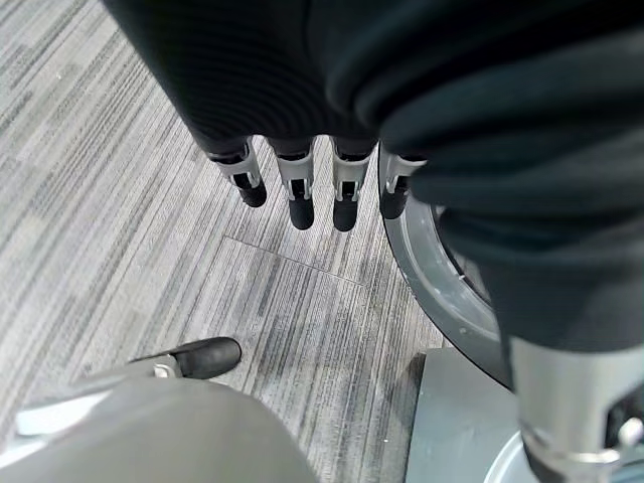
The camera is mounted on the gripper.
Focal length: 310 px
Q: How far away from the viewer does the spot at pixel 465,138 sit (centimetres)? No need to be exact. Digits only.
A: 6
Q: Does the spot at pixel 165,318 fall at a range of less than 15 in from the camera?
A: No
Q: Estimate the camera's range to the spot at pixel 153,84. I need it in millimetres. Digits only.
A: 587
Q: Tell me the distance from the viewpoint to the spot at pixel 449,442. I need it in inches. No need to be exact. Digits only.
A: 17
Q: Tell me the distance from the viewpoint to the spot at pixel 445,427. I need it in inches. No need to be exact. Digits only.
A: 18
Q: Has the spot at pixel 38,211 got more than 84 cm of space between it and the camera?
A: No
